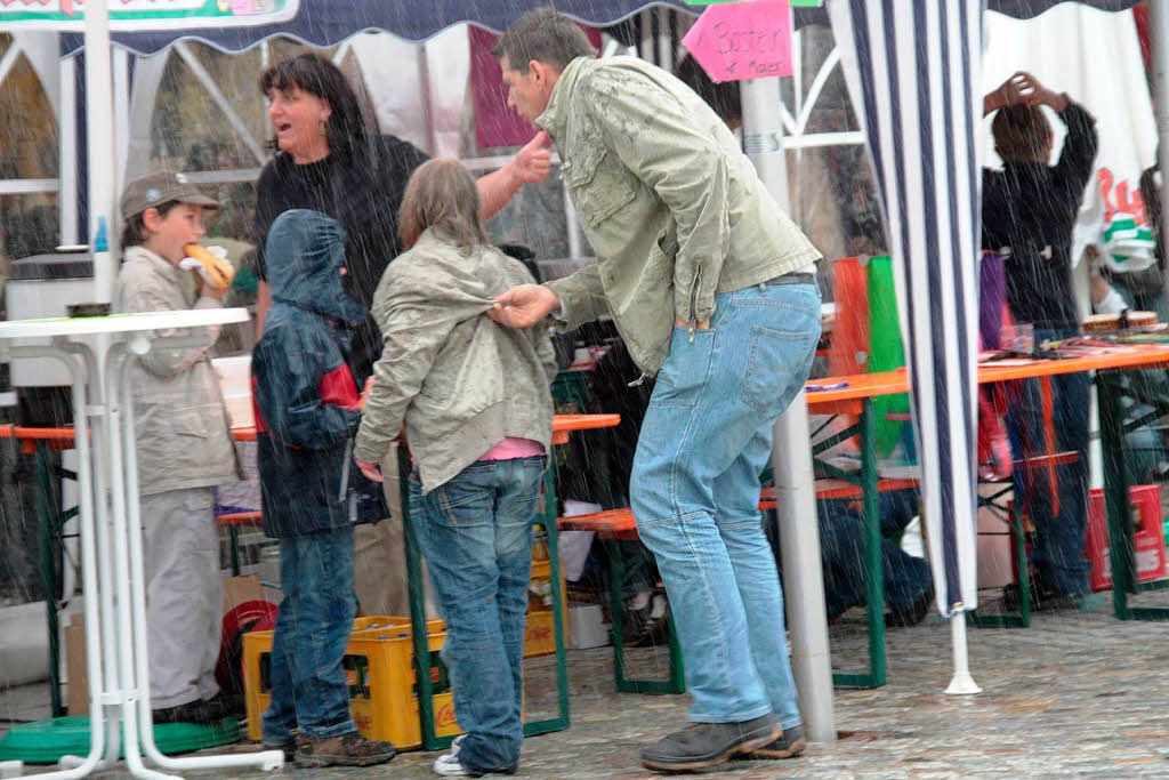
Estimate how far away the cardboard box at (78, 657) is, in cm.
1230.5
